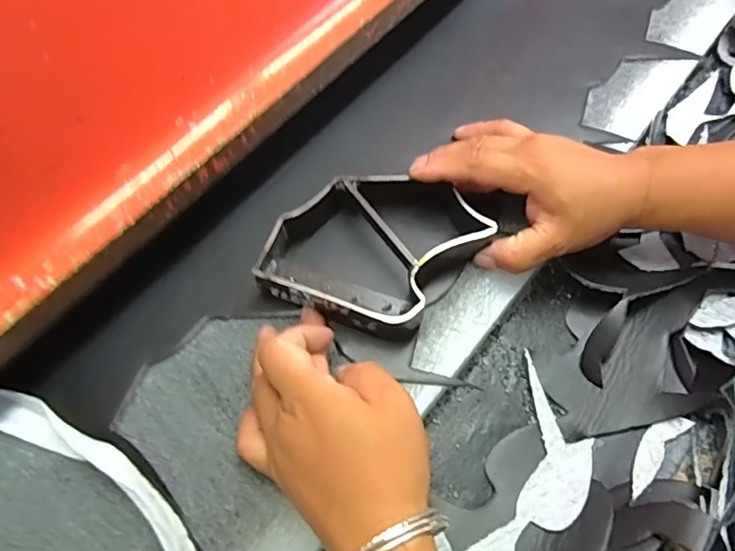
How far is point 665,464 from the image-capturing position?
12.46 inches

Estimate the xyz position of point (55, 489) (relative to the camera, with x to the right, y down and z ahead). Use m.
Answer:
(-0.179, 0.123, 0.316)

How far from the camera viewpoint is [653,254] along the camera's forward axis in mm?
390

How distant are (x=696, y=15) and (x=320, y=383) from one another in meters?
0.473

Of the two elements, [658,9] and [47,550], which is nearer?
[47,550]

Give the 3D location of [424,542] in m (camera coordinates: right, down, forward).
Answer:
(0.026, 0.123, 0.242)

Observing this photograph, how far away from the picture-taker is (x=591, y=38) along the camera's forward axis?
1.498 feet

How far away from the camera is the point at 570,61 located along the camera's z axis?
0.450 metres

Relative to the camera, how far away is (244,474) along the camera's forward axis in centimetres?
31.6

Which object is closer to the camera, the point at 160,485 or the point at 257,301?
the point at 160,485

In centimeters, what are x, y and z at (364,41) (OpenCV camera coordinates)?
(-0.2, -16.9, 38.5)

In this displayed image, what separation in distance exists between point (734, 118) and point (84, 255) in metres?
0.497

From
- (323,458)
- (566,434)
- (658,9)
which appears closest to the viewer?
(323,458)

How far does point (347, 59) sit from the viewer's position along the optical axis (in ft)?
1.255

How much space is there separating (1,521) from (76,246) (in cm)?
15.9

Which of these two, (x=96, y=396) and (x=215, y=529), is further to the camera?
(x=96, y=396)

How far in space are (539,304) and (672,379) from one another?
0.101 m

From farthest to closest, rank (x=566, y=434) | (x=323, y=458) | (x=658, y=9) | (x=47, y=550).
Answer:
(x=658, y=9) > (x=566, y=434) > (x=47, y=550) > (x=323, y=458)

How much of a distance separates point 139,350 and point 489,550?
248 mm

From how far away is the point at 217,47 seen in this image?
0.322 m

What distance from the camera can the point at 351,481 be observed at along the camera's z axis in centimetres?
24.7

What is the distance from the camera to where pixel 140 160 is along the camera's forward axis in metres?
0.324

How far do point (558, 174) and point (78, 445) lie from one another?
13.02 inches
